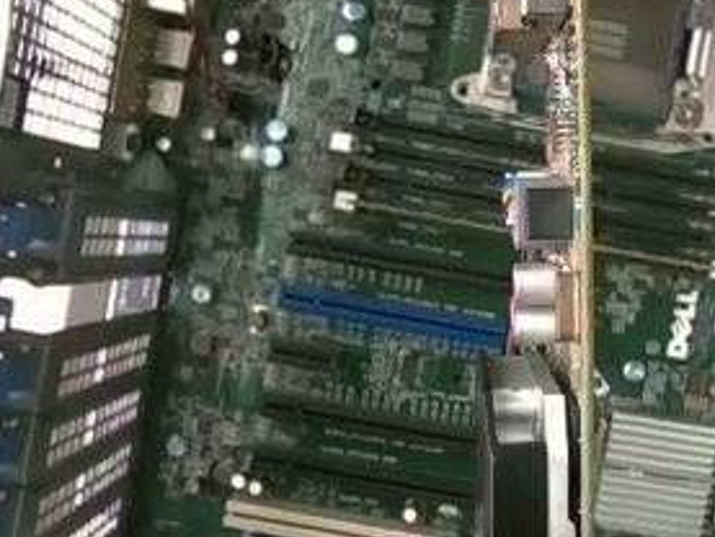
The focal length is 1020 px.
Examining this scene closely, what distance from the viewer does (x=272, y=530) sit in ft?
1.245

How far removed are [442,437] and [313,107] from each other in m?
0.133

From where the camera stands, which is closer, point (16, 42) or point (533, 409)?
point (533, 409)

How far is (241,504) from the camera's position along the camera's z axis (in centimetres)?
38.0

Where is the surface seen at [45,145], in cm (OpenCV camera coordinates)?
(-9.1, -3.6, 31.3)

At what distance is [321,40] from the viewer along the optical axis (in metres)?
0.385

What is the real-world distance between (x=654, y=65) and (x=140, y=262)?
0.650 ft

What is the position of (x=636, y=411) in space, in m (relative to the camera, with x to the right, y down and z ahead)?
(0.105, 0.054, 0.375)

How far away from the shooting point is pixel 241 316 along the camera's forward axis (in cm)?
39.1

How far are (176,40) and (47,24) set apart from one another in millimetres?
79

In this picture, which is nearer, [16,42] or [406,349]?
[16,42]

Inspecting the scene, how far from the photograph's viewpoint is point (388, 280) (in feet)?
1.260

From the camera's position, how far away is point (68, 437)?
318 millimetres

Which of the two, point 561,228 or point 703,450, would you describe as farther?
point 703,450

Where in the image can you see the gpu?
(561,406)

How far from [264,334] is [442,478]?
0.086 metres

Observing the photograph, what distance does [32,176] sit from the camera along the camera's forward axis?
0.945 ft

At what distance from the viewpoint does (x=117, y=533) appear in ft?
1.266
